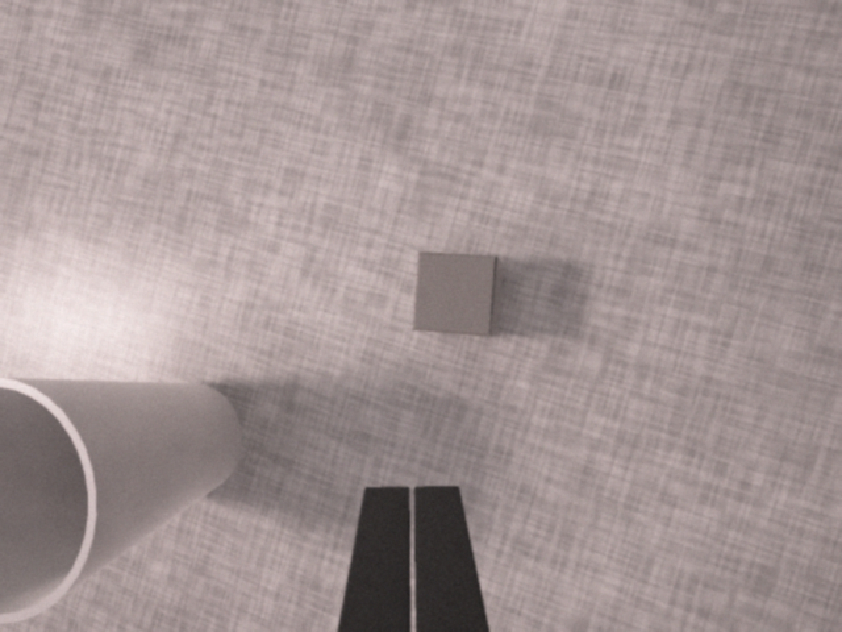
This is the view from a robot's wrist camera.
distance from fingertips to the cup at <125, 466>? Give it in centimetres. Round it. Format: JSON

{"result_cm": 15}

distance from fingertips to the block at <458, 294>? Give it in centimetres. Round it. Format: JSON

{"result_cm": 16}

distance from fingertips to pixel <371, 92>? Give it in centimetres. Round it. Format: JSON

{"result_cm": 24}

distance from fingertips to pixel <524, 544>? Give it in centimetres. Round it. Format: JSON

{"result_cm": 20}

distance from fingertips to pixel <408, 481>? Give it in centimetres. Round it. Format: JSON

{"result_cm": 19}

